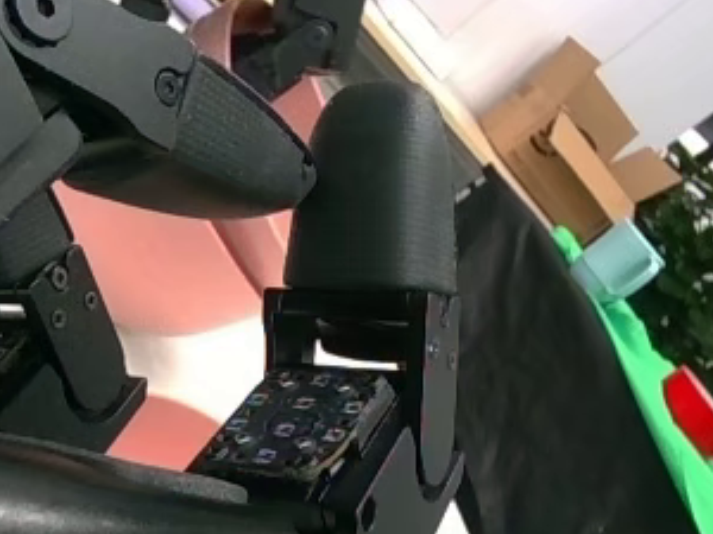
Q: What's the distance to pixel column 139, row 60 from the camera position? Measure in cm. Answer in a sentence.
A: Pixel column 139, row 60 has a depth from the camera of 10.1 cm.
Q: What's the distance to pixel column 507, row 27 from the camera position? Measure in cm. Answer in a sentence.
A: Pixel column 507, row 27 has a depth from the camera of 223.4 cm.
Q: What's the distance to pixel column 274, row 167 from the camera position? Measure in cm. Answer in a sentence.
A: Pixel column 274, row 167 has a depth from the camera of 12.4 cm.
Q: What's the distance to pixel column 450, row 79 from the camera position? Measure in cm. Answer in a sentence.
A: Pixel column 450, row 79 has a depth from the camera of 226.2 cm.
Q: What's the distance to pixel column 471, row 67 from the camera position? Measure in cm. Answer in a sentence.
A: Pixel column 471, row 67 has a depth from the camera of 226.1 cm.
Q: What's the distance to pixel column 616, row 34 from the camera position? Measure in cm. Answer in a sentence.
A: Pixel column 616, row 34 has a depth from the camera of 230.4 cm.
